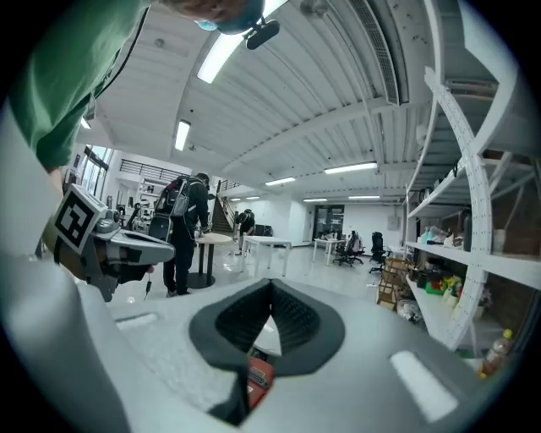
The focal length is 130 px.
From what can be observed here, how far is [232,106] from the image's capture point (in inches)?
66.56

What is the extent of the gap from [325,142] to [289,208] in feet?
10.340

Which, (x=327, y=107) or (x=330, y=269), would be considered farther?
(x=330, y=269)

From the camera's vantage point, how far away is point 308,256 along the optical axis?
181.11 inches

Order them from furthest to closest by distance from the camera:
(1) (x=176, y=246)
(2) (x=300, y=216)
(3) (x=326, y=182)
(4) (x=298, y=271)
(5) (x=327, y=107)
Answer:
(2) (x=300, y=216), (3) (x=326, y=182), (4) (x=298, y=271), (5) (x=327, y=107), (1) (x=176, y=246)

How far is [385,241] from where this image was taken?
4.207m

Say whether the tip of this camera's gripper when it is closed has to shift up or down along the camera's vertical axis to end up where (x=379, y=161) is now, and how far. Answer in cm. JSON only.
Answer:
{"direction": "up", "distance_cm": 137.5}

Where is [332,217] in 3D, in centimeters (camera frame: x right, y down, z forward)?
(277.7, 1.3, 539.7)

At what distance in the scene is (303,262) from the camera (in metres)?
3.782

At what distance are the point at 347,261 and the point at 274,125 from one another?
14.628ft

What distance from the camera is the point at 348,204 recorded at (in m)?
5.167

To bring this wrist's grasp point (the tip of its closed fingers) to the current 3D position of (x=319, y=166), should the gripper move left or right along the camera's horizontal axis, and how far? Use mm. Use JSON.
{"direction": "right", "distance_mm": 1398}

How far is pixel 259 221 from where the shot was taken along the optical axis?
592.4 centimetres

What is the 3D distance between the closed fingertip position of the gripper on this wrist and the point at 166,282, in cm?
183.9

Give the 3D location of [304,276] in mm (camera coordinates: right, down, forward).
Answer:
(752, 1306, 2617)

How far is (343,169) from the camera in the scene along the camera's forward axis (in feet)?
8.430

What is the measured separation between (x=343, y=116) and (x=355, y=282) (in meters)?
3.167

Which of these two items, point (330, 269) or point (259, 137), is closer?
point (259, 137)

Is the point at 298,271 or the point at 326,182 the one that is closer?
the point at 298,271

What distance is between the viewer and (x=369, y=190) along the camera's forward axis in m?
4.190

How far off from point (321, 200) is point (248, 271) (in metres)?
4.258

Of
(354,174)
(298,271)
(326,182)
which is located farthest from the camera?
(326,182)

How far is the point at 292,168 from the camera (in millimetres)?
3817

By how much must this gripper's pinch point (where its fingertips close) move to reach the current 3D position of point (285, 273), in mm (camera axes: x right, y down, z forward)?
(320, 1133, 2465)

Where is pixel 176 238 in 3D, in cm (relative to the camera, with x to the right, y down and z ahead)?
(-100.4, 22.9, 117.9)

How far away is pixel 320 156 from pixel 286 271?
9.583 ft

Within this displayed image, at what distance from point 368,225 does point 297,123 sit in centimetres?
496.6
